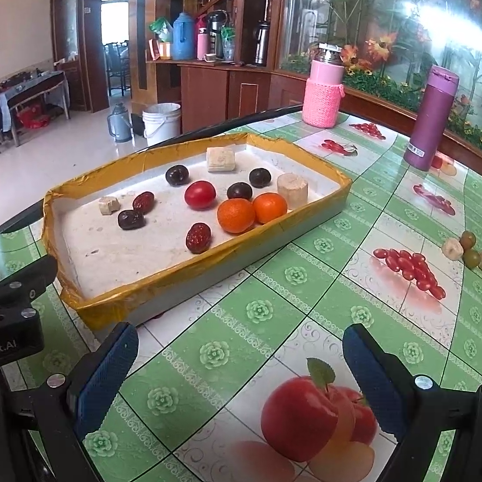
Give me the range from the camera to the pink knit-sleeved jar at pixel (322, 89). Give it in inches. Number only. 17.6
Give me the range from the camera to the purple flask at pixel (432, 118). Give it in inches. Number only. 14.1
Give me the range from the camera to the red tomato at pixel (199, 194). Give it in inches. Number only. 10.6
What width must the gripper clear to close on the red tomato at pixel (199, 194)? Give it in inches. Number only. 1.3
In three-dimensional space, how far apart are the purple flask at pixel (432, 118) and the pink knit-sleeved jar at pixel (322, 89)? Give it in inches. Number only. 8.9
